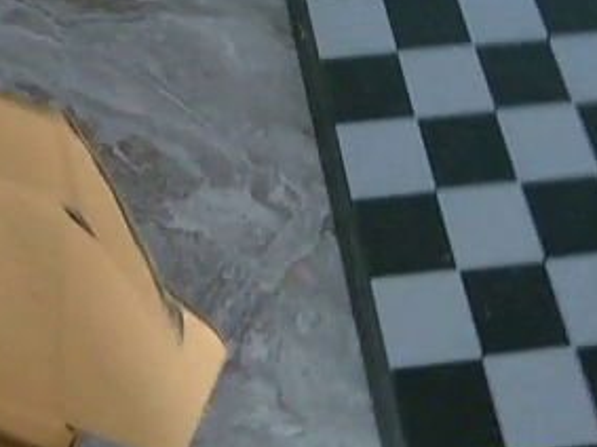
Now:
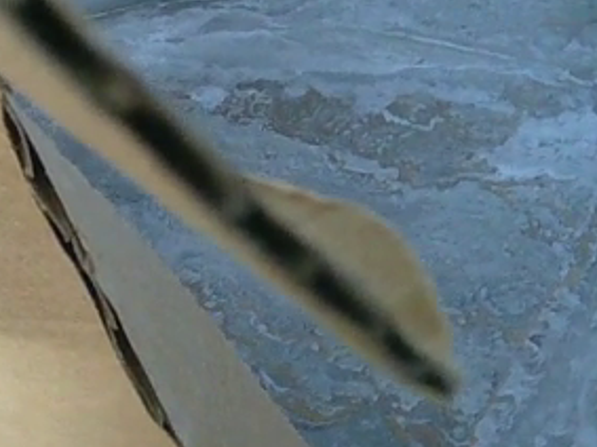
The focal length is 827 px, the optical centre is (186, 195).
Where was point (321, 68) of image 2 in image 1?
[82, 91]
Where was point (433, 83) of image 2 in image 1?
[155, 132]
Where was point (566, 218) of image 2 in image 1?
[201, 269]
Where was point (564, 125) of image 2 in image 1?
[227, 197]
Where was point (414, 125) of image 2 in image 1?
[131, 164]
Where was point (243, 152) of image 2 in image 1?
hidden
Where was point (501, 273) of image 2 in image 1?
hidden
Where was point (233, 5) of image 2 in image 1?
[32, 3]
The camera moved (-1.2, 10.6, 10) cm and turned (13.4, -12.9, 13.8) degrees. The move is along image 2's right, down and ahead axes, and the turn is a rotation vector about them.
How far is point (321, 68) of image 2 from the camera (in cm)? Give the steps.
Match in image 1: (82, 91)
Lens distortion: small
With the camera's turn undone = (82, 91) rotated by (-13.4, 12.9, -13.8) degrees = (270, 290)
Disparity in y = 290 − 68 = 222 px
Pixels from centre = 290 − 195 = 95 px
Depth = (focal length × move down − pixels from centre × move ahead) ÷ disparity = (827 × 10.6 − 95 × 10) ÷ 222 = (8766.2 − 950) ÷ 222 = 7816.2 ÷ 222 = 35.2 cm
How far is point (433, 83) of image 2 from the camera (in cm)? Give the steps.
Match in image 1: (155, 132)
Lens distortion: small
With the camera's turn undone = (155, 132) rotated by (-13.4, 12.9, -13.8) degrees = (352, 313)
Disparity in y = 313 − 83 = 230 px
Pixels from centre = 313 − 195 = 118 px
Depth = (focal length × move down − pixels from centre × move ahead) ÷ disparity = (827 × 10.6 − 118 × 10) ÷ 230 = (8766.2 − 1180) ÷ 230 = 7586.2 ÷ 230 = 33.0 cm
